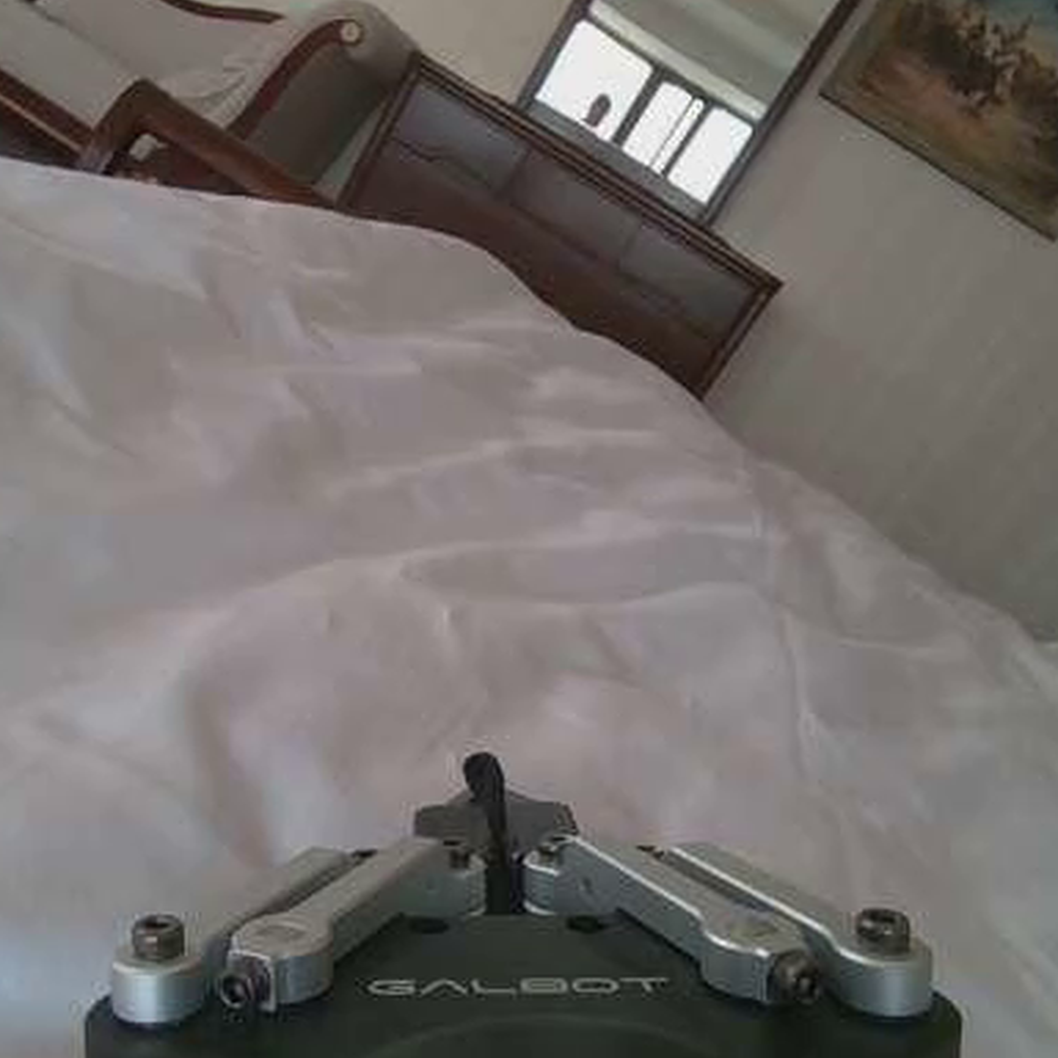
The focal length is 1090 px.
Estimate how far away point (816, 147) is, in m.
3.156
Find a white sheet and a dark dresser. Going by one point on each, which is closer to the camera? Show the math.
White sheet: pixel (45, 552), depth ≈ 27.7 cm
Dark dresser: pixel (455, 161), depth ≈ 291.3 cm
Compare the depths: 27.7 < 291.3
Closer: white sheet
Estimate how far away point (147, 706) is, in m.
0.241
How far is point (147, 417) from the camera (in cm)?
37.8
